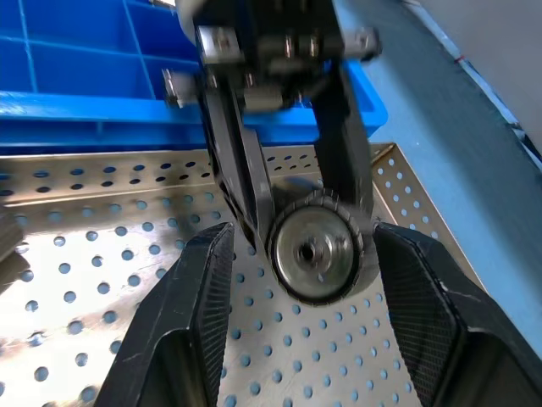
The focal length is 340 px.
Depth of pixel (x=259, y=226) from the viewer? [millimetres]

Approximately 128 mm

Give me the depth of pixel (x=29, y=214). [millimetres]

Approximately 165 mm

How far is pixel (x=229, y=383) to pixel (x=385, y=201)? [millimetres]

Approximately 200 mm

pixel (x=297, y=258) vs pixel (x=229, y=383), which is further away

Pixel (x=229, y=383)

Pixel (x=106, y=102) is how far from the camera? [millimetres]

Approximately 147 mm

